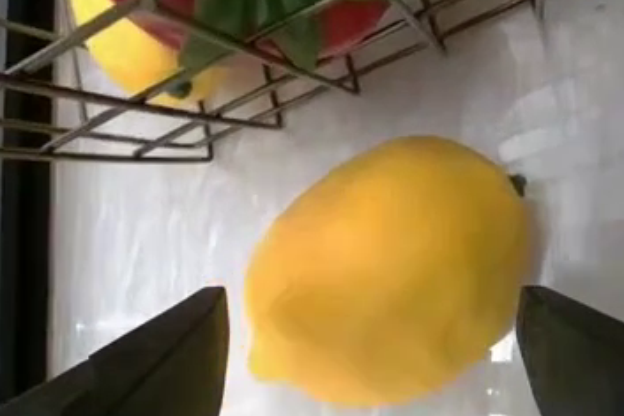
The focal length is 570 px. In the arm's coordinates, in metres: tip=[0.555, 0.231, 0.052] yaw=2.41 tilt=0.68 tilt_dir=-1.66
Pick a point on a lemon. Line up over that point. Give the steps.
Lemon: at (389, 268)
Where the gripper would land: (373, 316)
Gap right in the picture ≈ 0.004 m
Gap up in the picture ≈ 0.009 m
Picture right, in the arm's axes = (cos(yaw), sin(yaw)) = (cos(2.41), sin(2.41)) = (-0.744, 0.668)
Picture up, in the arm's axes = (-sin(yaw), cos(yaw)) = (-0.668, -0.744)
Move = gap right × picture right + gap up × picture up = 0.004 × (-0.744, 0.668) + 0.009 × (-0.668, -0.744) = (-0.009, -0.004) m
Target = tip + move = (0.555, 0.231) + (-0.009, -0.004) = (0.546, 0.227) m
Distance to move = √((-0.009)² + (-0.004)²) = 0.010 m
Lined up before the move (within 0.02 m)? 0.010 < 0.02, so yes
